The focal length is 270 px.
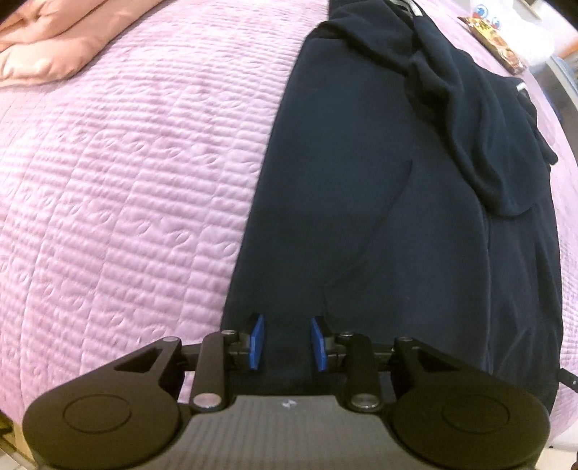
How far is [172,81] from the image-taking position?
19.4 centimetres

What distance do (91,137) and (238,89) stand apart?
14.1 centimetres

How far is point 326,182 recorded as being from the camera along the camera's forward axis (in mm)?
197

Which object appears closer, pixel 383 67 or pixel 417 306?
pixel 417 306

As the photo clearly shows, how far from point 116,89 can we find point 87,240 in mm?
152

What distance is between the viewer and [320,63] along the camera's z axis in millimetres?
227

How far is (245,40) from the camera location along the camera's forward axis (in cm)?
22.4

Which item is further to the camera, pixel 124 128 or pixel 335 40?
pixel 335 40

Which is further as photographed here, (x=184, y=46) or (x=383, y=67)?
(x=383, y=67)

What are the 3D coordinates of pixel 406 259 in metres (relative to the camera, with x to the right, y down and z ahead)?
(0.086, 0.004, 0.190)

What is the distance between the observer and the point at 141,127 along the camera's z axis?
18.0 centimetres

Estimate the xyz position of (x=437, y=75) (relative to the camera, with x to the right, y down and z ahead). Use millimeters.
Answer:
(163, -200, 218)

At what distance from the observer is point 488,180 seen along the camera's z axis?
0.716 feet

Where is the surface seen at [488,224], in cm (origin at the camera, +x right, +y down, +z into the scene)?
(19.9, -3.0, 21.8)

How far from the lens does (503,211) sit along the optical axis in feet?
0.721

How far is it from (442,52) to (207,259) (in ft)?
1.122

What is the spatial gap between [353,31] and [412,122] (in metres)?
0.148

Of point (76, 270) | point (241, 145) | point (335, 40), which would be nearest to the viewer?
point (76, 270)

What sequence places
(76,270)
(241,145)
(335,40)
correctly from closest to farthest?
(76,270)
(241,145)
(335,40)

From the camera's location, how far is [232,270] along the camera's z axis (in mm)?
173

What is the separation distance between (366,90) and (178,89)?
7.19 inches

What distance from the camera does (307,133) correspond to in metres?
0.206

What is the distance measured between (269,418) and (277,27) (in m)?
0.370
